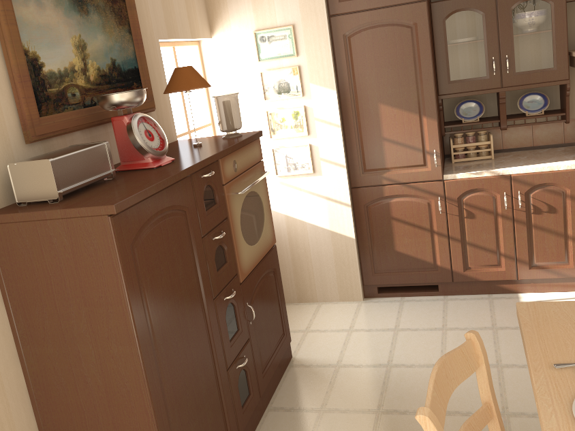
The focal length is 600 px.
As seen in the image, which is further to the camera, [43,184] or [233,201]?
[233,201]

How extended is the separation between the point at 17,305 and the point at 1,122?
0.64m

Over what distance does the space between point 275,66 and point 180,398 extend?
2.36 m

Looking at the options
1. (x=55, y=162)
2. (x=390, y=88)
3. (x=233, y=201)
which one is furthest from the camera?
(x=390, y=88)

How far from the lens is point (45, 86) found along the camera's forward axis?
2.31m

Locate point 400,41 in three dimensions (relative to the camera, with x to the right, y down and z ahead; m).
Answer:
(0.69, -1.07, 3.69)

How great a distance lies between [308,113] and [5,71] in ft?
6.98

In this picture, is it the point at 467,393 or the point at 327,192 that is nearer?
the point at 467,393

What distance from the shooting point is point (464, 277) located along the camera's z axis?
13.1ft

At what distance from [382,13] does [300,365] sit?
7.09 feet

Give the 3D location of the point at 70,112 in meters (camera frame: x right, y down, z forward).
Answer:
(-0.88, -0.42, 2.43)

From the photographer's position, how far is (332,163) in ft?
13.1

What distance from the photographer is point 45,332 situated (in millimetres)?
2056

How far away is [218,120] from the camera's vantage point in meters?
3.11

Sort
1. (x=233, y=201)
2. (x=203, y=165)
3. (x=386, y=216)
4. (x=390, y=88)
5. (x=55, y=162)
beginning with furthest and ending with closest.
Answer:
(x=386, y=216)
(x=390, y=88)
(x=233, y=201)
(x=203, y=165)
(x=55, y=162)

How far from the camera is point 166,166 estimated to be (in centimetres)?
246

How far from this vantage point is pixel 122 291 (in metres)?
1.93

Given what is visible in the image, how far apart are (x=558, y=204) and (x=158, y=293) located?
269 centimetres

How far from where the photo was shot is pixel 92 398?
2083mm

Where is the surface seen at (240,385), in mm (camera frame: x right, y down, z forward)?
(-217, 780, 2793)

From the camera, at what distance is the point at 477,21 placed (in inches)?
151

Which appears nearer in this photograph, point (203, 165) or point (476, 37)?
point (203, 165)

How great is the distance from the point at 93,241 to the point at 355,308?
2.52 metres
